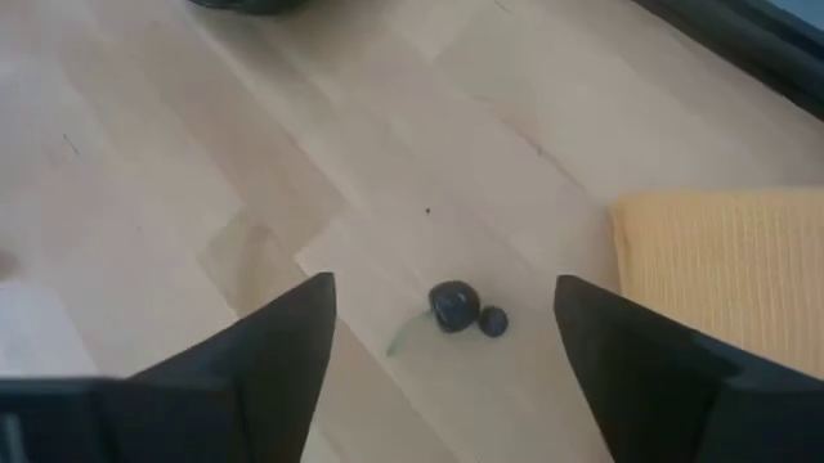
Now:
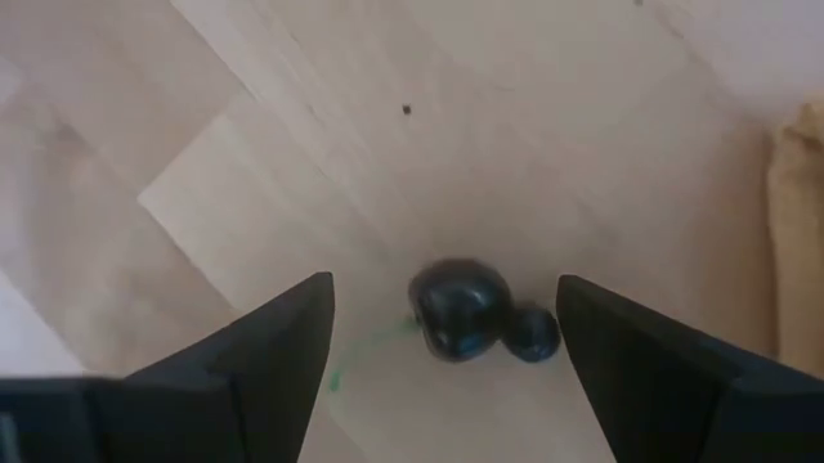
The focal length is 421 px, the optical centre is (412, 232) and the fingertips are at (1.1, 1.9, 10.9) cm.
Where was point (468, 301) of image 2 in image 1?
[456, 298]
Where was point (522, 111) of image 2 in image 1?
[483, 208]
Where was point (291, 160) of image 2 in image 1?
[369, 236]
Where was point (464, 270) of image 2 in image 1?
[454, 284]
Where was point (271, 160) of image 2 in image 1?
[359, 237]
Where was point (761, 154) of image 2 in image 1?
[609, 226]
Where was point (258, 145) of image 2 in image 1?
[353, 230]
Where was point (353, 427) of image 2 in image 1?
[399, 377]
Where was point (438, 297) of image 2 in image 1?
[441, 297]
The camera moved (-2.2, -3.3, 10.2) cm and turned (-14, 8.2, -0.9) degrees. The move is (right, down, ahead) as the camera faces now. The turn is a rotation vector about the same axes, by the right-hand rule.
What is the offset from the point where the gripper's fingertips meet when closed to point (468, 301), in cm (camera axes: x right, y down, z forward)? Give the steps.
Match in image 1: (456, 298)
Lens distortion: small
Without the rotation = (456, 298) rotated by (14, -8.2, 0.9) degrees = (395, 194)
Shift in y = 194 − 301 = -107 px
Pixels from centre = 194 − 232 = -38 px
Depth = (focal length × move down − pixels from centre × move ahead) / shift = (421 × (-3.3) − (-38) × 10.2) / (-107) = (-1389.3 − (-387.6)) / (-107) = -1001.7 / (-107) = 9.4 cm
Right of the camera = (x − centre x) × depth / focal length = (468 − 412) × 9.4 / 421 = 1.3 cm
Down from the camera = (y − centre y) × depth / focal length = (301 − 232) × 9.4 / 421 = 1.5 cm
Offset = (right, down, depth) − fingertips = (1.3, 1.5, 9.4) − (1.1, 1.9, 10.9) = (0.2, -0.4, -1.5) cm
Between the fingers? yes
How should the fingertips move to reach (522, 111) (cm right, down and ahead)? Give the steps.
Match in image 1: (483, 208)
Lens distortion: small
Without the rotation = (483, 208) rotated by (14, -8.2, 0.9) degrees = (425, 103)
Shift in x = 425 − 522 = -97 px
Pixels from centre = 425 − 412 = 13 px
Depth = (focal length × move right − pixels from centre × move ahead) / shift = (421 × (-2.2) − 13 × 10.2) / (-97) = (-926.2 − 132.6) / (-97) = -1058.8 / (-97) = 10.9 cm
Right of the camera = (x − centre x) × depth / focal length = (522 − 412) × 10.9 / 421 = 2.8 cm
Down from the camera = (y − centre y) × depth / focal length = (111 − 232) × 10.9 / 421 = -3.1 cm
Offset = (right, down, depth) − fingertips = (2.8, -3.1, 10.9) − (1.1, 1.9, 10.9) = (1.7, -5.0, 0.0) cm
Between the fingers? no
